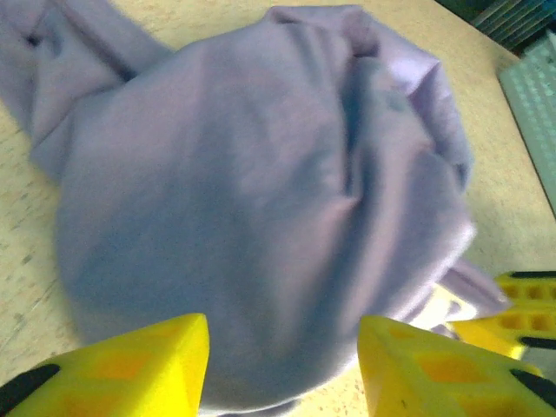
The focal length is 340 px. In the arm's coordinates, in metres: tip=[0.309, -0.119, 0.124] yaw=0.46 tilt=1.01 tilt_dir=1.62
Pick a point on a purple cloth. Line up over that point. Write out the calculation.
Purple cloth: pixel (263, 178)
Going straight down, the gripper lands at: (209, 339)
Offset right in the picture ≈ 0.014 m
Offset up in the picture ≈ 0.071 m
Picture right, in the arm's axes = (cos(yaw), sin(yaw)) = (cos(0.46), sin(0.46)) = (0.896, 0.444)
Picture up, in the arm's axes = (-sin(yaw), cos(yaw)) = (-0.444, 0.896)
Move = offset right * picture right + offset up * picture up = 0.014 * (0.896, 0.444) + 0.071 * (-0.444, 0.896) = (-0.019, 0.070) m
New position = tip + move = (0.309, -0.119) + (-0.019, 0.070) = (0.290, -0.049) m
Distance to move = sqrt((-0.019)^2 + 0.070^2) = 0.073 m
Already lined up (within 0.02 m)? 0.073 >= 0.02, so no
